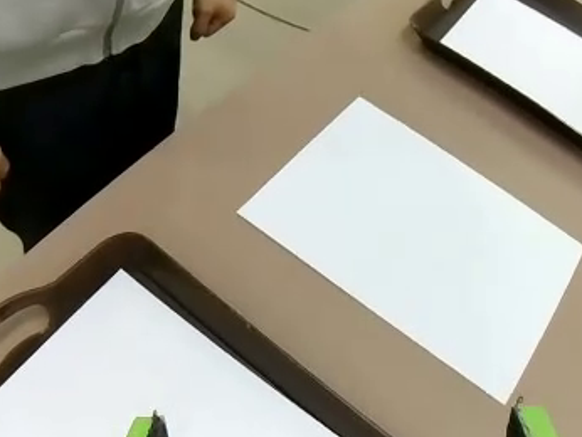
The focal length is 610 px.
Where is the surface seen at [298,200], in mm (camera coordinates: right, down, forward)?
(7, -17, 573)

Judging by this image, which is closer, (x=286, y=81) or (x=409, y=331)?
(x=409, y=331)

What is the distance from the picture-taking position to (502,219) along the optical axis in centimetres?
59.6

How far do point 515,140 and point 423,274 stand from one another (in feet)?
0.750

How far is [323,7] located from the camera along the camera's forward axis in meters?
2.183

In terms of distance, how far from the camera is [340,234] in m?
0.558

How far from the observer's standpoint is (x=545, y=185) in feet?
2.072

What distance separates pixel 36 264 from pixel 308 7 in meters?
1.882

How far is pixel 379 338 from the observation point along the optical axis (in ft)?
1.659

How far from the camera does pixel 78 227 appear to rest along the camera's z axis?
20.63 inches

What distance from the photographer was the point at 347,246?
552 millimetres

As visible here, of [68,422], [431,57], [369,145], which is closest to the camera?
[68,422]

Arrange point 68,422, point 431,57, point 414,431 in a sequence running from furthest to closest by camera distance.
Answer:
point 431,57, point 414,431, point 68,422

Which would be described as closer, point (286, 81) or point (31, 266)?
point (31, 266)

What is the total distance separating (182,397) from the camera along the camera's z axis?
44.9cm

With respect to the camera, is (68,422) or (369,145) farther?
(369,145)

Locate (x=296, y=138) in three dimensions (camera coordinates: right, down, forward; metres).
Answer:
(0.006, -0.081, 0.615)

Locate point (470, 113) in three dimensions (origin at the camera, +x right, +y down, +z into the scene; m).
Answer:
(0.205, -0.122, 0.674)

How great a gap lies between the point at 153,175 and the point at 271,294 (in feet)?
0.536

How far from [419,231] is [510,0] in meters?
0.457

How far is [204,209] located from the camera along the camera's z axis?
554 mm

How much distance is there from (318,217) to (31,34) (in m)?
0.333

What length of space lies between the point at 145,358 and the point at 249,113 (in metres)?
0.282
